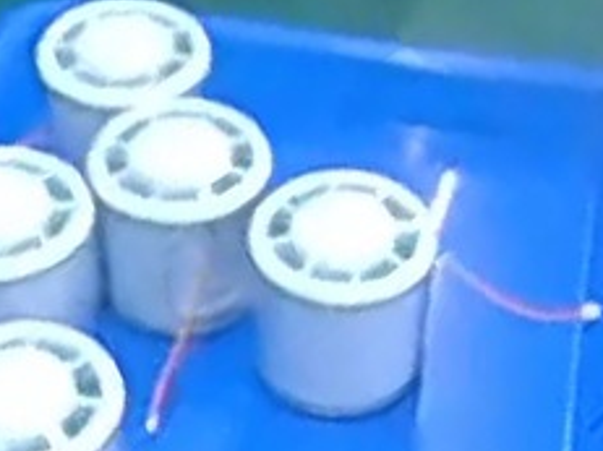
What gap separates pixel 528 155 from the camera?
0.69 meters

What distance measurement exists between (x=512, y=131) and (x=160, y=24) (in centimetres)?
14.6

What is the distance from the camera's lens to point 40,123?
63.8cm

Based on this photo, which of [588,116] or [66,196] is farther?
[588,116]

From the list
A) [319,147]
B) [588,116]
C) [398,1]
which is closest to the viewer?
[588,116]

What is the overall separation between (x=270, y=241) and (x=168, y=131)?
0.06 m

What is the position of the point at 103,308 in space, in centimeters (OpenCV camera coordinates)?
(-6.3, 2.7, 59.3)

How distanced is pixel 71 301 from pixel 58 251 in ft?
0.08

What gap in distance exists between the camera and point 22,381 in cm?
51.1

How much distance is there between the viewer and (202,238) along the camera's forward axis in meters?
0.58

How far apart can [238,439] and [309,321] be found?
4.4cm

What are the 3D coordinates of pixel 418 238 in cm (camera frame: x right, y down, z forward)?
(3.6, 0.4, 55.6)

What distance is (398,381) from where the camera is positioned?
58.5 centimetres

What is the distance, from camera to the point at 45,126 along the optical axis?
63.8cm

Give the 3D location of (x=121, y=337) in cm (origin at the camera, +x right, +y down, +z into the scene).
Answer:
(-5.8, 3.6, 60.0)

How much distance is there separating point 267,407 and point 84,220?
0.09 meters

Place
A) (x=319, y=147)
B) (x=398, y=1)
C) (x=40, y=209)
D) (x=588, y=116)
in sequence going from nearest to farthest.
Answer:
(x=40, y=209) < (x=588, y=116) < (x=319, y=147) < (x=398, y=1)

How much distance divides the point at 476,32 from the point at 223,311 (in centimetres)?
28.4

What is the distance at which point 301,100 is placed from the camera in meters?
0.74

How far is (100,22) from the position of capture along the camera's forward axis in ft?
2.09

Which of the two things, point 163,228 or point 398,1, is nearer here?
point 163,228

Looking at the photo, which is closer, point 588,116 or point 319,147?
point 588,116

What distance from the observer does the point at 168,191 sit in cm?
56.8
